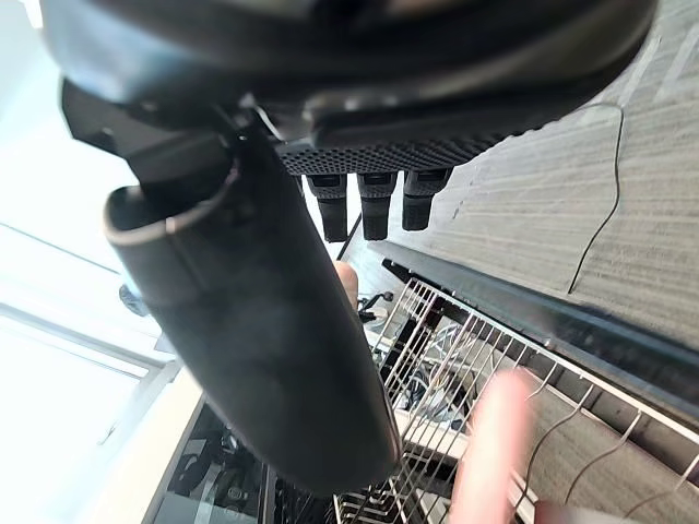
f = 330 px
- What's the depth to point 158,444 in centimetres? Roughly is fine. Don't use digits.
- Thirty-five centimetres
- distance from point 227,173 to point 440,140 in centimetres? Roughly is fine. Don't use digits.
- Four centimetres
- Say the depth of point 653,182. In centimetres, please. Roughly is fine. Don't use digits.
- Eighty-one centimetres
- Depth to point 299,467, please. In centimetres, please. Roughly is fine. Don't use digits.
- Seven centimetres
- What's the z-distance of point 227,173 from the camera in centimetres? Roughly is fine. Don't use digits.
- Five centimetres
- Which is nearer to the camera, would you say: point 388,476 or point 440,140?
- Point 440,140
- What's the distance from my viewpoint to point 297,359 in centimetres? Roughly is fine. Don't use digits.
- Six centimetres
